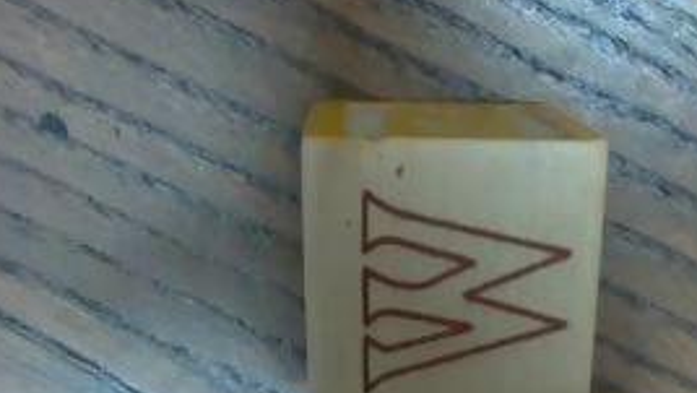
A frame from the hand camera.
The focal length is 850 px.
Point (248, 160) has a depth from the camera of 0.110 metres.
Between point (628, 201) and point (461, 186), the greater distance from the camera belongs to point (628, 201).
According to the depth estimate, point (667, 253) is 0.110 metres from the camera.
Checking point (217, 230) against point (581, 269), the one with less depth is point (581, 269).
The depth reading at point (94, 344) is 0.116 metres.
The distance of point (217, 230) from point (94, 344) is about 0.023 metres.
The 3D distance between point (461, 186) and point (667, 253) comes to 0.046 metres.
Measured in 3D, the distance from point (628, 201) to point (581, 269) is 0.032 metres.
